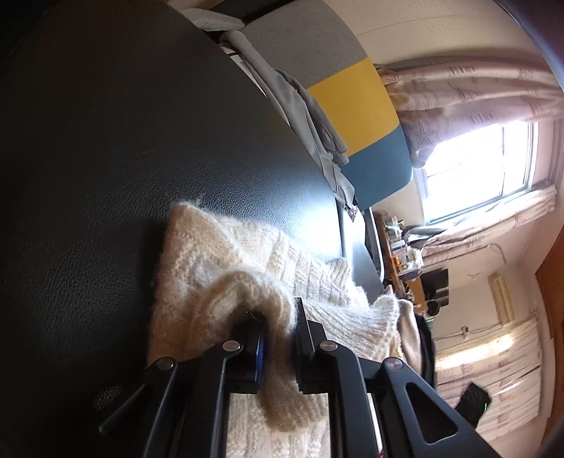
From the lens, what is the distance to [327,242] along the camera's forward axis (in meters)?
0.338

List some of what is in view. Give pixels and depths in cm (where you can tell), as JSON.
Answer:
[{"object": "table", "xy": [106, 148], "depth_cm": 9.0}, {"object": "grey garment", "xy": [310, 116], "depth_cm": 68.2}, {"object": "window", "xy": [479, 169]}, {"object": "headboard", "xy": [353, 92], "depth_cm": 70.4}]

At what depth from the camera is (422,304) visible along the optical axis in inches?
79.59

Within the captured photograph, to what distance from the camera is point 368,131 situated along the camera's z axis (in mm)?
835

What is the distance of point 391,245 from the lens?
146.5 centimetres

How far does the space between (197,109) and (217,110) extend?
1.33 inches

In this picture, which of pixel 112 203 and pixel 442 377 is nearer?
pixel 112 203

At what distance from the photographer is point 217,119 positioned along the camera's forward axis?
19.1cm

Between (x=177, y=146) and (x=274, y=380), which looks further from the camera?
(x=177, y=146)

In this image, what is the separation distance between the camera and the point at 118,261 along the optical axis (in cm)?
8.8

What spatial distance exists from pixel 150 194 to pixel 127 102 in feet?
0.267

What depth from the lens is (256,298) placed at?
98mm

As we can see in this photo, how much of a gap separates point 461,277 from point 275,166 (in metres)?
3.123

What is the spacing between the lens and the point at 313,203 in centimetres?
33.9

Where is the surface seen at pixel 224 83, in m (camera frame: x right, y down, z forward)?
(-0.070, -0.218, 0.225)

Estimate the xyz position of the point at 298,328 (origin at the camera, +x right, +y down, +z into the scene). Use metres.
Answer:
(0.009, 0.037, 0.092)

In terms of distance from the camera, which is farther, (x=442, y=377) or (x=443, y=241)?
(x=442, y=377)

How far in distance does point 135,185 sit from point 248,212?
10.4cm
